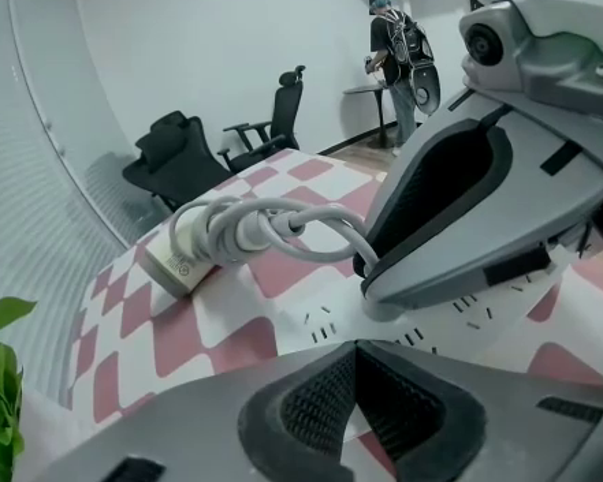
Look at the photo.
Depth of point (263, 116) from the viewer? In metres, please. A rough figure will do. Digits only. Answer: 1.95
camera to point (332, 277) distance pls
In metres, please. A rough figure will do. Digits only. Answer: 0.18
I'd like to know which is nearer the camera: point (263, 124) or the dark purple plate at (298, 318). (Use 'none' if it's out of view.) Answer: none
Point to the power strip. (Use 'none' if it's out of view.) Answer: (462, 317)
